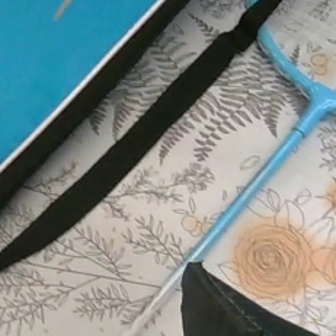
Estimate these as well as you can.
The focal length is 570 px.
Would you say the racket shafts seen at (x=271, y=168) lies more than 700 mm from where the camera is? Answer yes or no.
No.

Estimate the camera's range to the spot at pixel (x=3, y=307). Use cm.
31.6

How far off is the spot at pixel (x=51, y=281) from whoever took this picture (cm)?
32.1

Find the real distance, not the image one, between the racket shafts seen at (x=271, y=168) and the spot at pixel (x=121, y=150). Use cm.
8.5

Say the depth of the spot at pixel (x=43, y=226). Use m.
0.331

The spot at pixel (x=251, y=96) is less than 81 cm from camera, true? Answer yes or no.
Yes.

